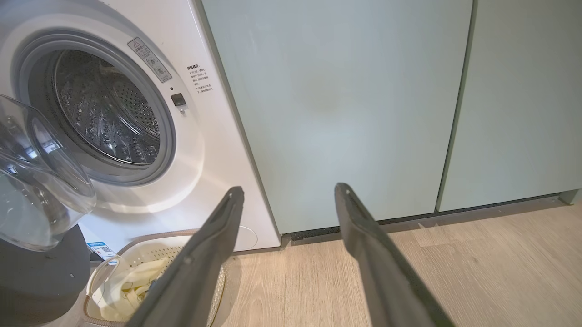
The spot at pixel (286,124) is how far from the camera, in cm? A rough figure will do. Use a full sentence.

The camera sees the spot at pixel (286,124) at a depth of 44 cm.

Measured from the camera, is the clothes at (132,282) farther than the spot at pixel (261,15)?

yes

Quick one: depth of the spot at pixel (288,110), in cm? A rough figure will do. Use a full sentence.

Relative to the camera, the spot at pixel (288,110) sits at a depth of 42 cm.

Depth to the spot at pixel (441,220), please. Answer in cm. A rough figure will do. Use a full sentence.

Along the camera's viewing axis, the spot at pixel (441,220) is 63 cm out.

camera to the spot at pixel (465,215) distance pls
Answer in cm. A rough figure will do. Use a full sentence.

The distance between the lens and the spot at pixel (465,215) is 61 cm.

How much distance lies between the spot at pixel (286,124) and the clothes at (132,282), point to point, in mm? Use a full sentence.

A straight line from the spot at pixel (286,124) to the clothes at (132,282) would be 510 mm long.

